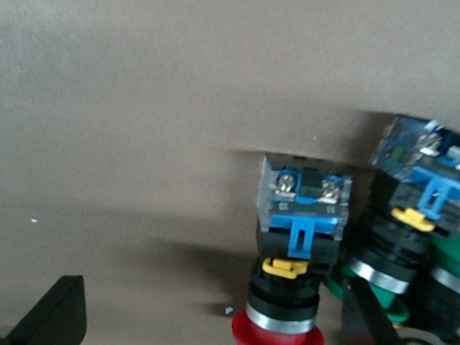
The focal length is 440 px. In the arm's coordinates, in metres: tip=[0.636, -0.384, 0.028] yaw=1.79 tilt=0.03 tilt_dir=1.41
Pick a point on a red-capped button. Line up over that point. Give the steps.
Red-capped button: pixel (286, 316)
Going straight down, the gripper lands at: (216, 271)
Error right in the image ~ 0.026 m
Error up in the image ~ -0.003 m
Image right, in the arm's axes = (cos(yaw), sin(yaw)) = (cos(1.79), sin(1.79)) = (-0.217, 0.976)
Image up, in the arm's axes = (-sin(yaw), cos(yaw)) = (-0.976, -0.217)
Move = error right * image right + error up * image up = 0.026 * (-0.217, 0.976) + (-0.003) * (-0.976, -0.217) = (-0.003, 0.026) m
Target = tip + move = (0.636, -0.384) + (-0.003, 0.026) = (0.633, -0.358) m
Length of the move = sqrt((-0.003)**2 + 0.026**2) = 0.026 m
Lined up before moving (within 0.02 m)? 0.026 >= 0.02, so no
